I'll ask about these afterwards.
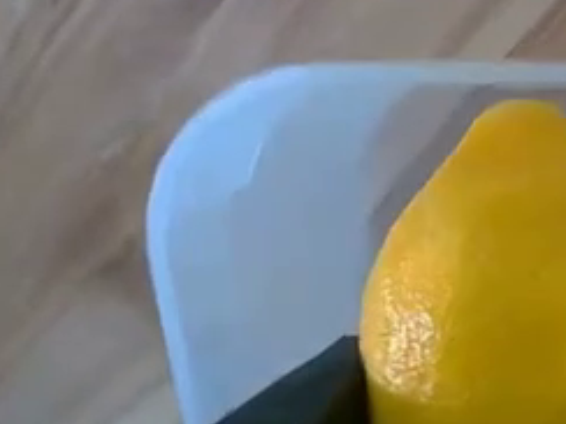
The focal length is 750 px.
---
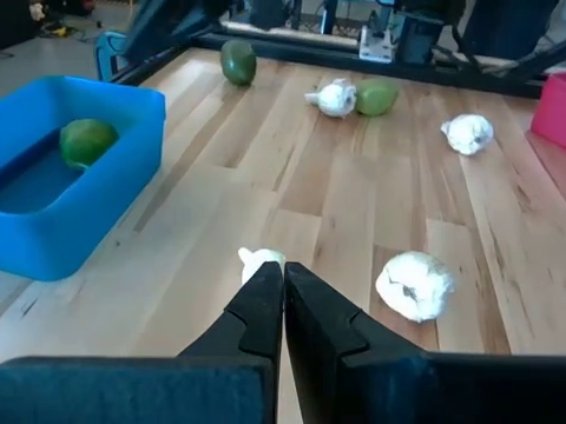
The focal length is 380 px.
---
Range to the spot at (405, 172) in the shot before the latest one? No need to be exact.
14 centimeters
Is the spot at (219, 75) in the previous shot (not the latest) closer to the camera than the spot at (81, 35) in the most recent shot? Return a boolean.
true
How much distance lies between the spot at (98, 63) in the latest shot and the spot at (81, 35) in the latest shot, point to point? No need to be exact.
345 centimeters
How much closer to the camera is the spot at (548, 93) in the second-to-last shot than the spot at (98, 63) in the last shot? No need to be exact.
42 centimeters
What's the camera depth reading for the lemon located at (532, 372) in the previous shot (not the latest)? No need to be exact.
8 centimeters
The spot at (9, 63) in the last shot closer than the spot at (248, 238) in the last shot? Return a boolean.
false
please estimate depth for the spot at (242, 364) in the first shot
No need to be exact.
16 centimeters
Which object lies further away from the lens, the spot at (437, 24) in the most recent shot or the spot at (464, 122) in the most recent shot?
the spot at (437, 24) in the most recent shot
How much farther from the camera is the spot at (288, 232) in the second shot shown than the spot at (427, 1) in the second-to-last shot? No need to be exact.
18 centimeters
